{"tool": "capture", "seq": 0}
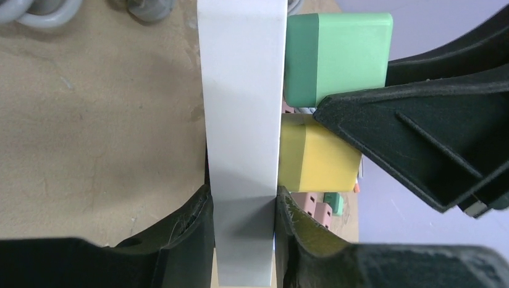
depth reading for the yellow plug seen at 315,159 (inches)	5.6
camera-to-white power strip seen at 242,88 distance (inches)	4.0
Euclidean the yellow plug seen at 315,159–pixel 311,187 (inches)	0.7
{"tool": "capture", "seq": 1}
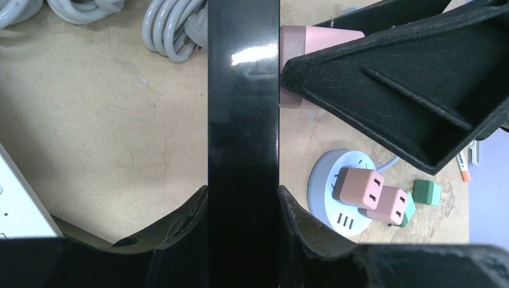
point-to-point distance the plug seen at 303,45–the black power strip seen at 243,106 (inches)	1.6
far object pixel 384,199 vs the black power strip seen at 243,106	pixel 384,199
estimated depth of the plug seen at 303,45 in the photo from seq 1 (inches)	4.8
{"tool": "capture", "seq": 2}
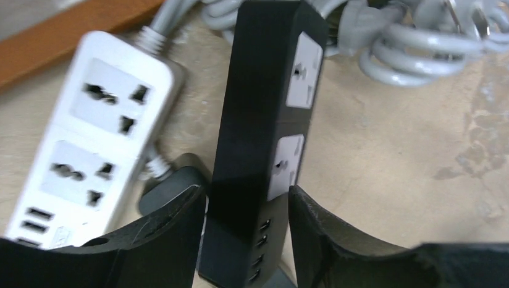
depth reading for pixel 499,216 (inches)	11.7
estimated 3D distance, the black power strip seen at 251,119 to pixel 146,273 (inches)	2.8
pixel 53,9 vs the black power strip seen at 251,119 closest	black power strip seen at 251,119
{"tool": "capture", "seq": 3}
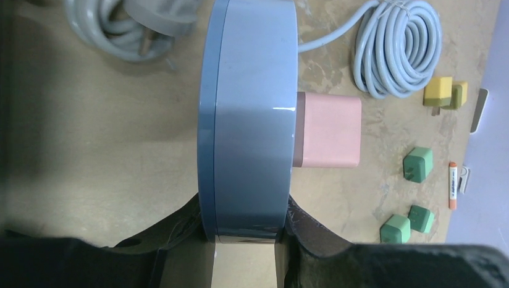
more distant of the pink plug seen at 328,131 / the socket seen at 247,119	pink plug
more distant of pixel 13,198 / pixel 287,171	pixel 13,198
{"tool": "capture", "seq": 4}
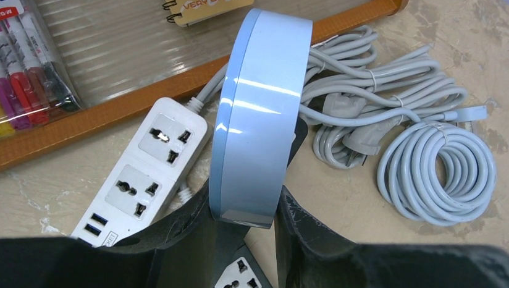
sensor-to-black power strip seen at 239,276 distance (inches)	9.0
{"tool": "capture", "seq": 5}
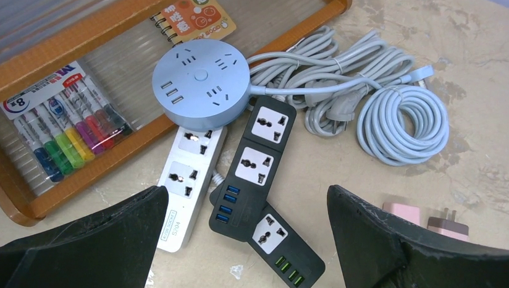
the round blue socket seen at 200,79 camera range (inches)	11.5
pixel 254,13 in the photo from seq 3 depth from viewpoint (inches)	3.6
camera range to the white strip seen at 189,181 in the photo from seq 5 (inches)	11.8
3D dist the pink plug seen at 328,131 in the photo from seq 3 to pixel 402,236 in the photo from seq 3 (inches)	13.2
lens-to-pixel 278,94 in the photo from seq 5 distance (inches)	12.0
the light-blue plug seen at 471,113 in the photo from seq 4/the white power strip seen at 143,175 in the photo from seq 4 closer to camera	white power strip
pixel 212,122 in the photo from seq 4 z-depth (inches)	10.5
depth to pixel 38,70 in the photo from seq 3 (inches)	5.6
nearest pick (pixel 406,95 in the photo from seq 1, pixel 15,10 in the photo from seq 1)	pixel 406,95 in the photo from seq 1
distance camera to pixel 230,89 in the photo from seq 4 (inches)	3.2
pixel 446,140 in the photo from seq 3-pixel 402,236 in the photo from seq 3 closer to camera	pixel 402,236 in the photo from seq 3
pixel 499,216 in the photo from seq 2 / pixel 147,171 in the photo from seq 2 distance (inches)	15.0
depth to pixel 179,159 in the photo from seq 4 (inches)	8.6
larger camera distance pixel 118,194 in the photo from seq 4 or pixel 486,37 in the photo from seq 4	pixel 486,37 in the photo from seq 4
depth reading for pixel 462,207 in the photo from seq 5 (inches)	14.5
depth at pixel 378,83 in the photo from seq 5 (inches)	14.3
